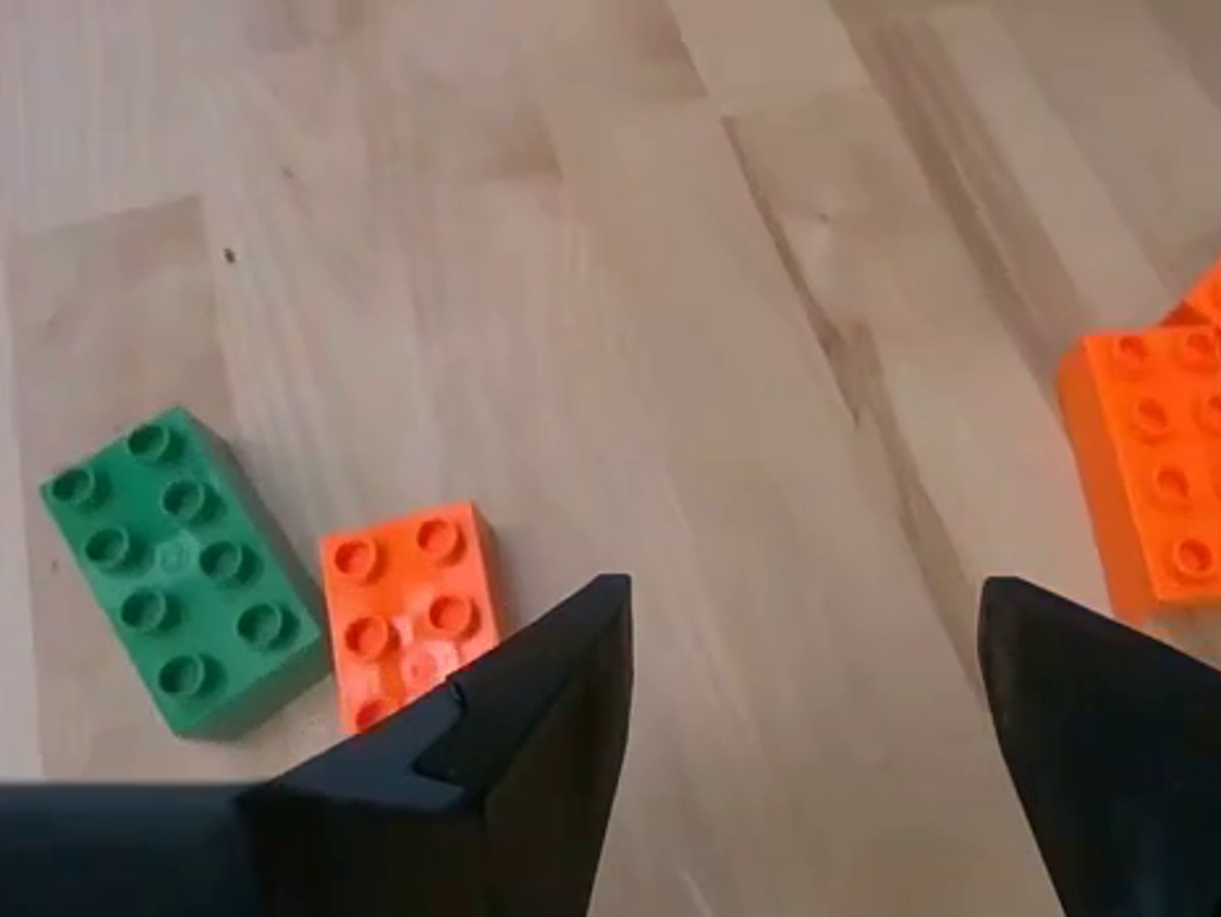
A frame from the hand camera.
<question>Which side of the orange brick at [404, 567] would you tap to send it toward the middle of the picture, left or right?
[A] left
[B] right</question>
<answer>[A]</answer>
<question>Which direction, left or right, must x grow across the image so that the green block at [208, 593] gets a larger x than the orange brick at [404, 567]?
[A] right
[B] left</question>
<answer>[B]</answer>
